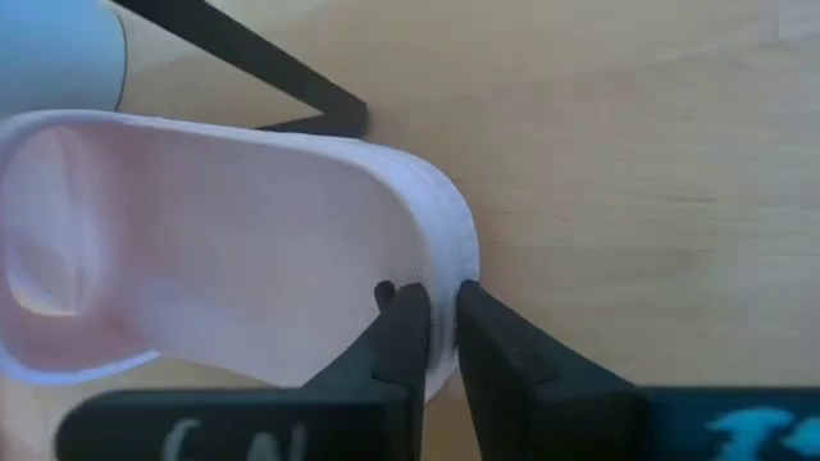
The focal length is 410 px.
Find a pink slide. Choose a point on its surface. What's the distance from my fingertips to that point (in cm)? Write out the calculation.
Where the fingertips would meet: pixel (449, 299), depth ≈ 10.9 cm
Pink slide: pixel (206, 238), depth ≈ 14.3 cm
Forward = object depth - fingertip depth = 14.3 - 10.9 = 3.4 cm
Right of the fingertips ≈ -8.1 cm
Down from the fingertips ≈ -1.5 cm
Straight-line distance = sqrt(forward^2 + right^2 + down^2) = sqrt(3.4^2 + (-8.1)^2 + (-1.5)^2) = 8.9 cm
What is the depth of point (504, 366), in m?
0.070
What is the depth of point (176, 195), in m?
0.144
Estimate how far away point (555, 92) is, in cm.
11.9
